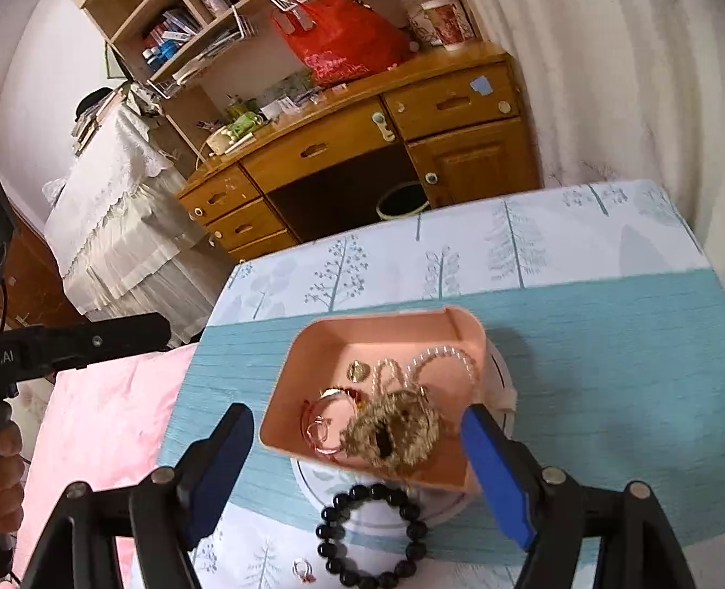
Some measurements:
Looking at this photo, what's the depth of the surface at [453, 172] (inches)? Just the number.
34.9

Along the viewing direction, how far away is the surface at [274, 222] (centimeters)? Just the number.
113.5

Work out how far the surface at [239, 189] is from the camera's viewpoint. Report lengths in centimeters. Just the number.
103.3

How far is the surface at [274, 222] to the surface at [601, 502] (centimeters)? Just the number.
118.3

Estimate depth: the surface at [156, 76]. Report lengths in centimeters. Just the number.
88.4

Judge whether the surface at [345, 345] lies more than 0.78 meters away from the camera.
No.

